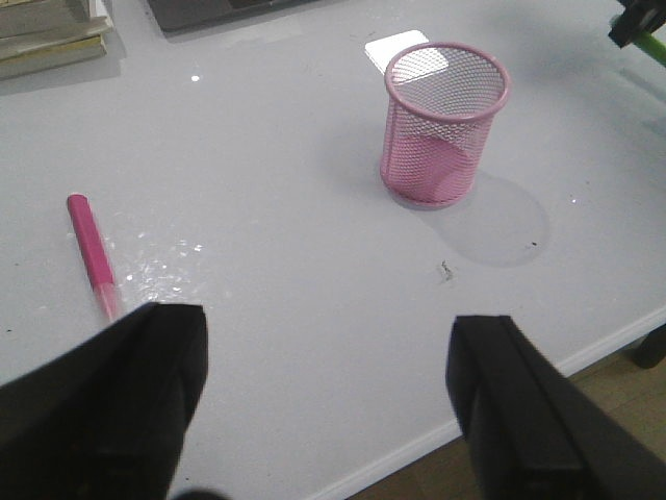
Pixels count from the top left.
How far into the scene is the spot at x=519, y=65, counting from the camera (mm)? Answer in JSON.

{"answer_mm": 538}

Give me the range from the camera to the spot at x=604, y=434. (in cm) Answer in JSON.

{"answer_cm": 7.4}

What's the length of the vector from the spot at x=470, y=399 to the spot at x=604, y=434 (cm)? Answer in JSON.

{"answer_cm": 2.6}

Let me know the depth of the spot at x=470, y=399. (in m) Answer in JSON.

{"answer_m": 0.096}

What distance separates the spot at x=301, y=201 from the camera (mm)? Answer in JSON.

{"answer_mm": 426}

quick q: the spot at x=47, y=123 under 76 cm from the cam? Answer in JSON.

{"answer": true}

